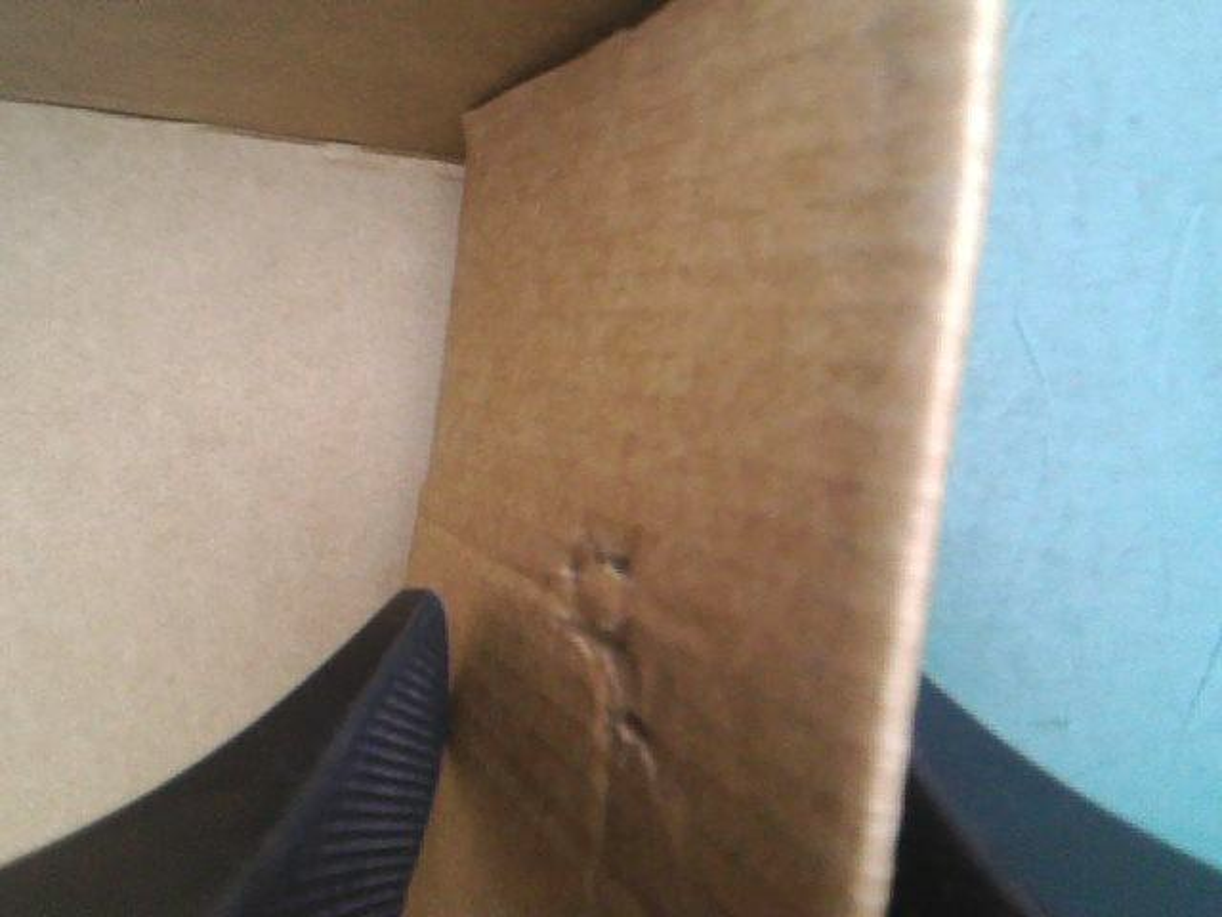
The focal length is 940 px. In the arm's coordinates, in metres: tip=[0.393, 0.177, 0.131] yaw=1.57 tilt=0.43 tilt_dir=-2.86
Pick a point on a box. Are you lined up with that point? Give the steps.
Box: at (715, 262)
Going straight down, the gripper lands at: (619, 662)
Offset right in the image ≈ 0.012 m
Offset up in the image ≈ 0.044 m
Image right, in the arm's axes = (cos(yaw), sin(yaw)) = (cos(1.57), sin(1.57)) = (0.001, 1.000)
Image up, in the arm's axes = (-sin(yaw), cos(yaw)) = (-1.000, 0.001)
Move = offset right · image right + offset up · image up = 0.012 · (0.001, 1.000) + 0.044 · (-1.000, 0.001) = (-0.044, 0.012) m
New position = tip + move = (0.393, 0.177) + (-0.044, 0.012) = (0.349, 0.189) m
Distance to move = √((-0.044)² + 0.012²) = 0.046 m
Lined up (within 0.02 m)? 0.046 ≥ 0.02, so no
